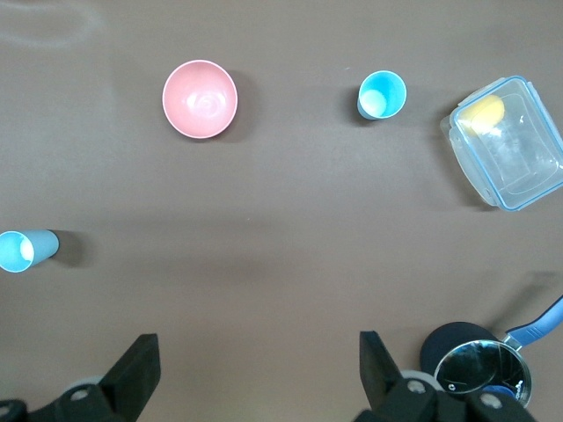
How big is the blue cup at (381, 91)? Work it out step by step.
Real size ≈ 8.7 cm
Edges: (381, 70), (381, 118)
Size in the image = 118 - 70 = 48 px
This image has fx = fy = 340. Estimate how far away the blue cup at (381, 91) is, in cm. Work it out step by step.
Distance = focal length * real size / size in the image = 340 * 8.7 / 48 = 61.6 cm
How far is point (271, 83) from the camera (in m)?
0.638
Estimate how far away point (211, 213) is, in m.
0.675
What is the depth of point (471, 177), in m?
0.590
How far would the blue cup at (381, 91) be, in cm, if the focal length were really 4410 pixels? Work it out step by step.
Distance = focal length * real size / size in the image = 4410 * 8.7 / 48 = 799.3 cm
